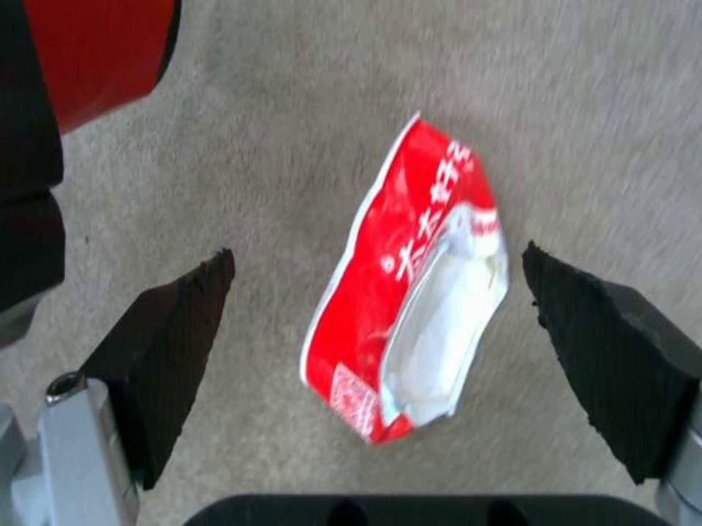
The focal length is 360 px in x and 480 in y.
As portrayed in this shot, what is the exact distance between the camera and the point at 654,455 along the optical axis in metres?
0.07

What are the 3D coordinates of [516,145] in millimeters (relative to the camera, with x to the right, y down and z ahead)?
(109, -60, 236)

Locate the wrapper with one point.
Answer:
(409, 292)

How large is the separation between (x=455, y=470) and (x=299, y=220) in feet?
0.59

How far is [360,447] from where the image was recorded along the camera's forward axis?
25.1 cm

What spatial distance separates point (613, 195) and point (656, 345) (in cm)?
17.1

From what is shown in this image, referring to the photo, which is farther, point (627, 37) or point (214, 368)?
point (214, 368)

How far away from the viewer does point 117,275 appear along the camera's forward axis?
0.37m

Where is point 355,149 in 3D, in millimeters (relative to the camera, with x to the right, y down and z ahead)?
(2, -69, 284)

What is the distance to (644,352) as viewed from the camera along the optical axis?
0.08 meters

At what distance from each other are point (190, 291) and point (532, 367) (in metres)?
0.20

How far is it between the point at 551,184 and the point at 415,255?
3.64 inches

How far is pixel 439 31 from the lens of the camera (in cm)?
26.6

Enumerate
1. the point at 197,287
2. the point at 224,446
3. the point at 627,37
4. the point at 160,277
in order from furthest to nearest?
the point at 160,277, the point at 224,446, the point at 627,37, the point at 197,287

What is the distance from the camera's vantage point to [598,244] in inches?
8.38

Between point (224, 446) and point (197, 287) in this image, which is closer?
point (197, 287)

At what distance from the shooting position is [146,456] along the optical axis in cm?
7.6

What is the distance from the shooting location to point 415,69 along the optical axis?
27.0 cm
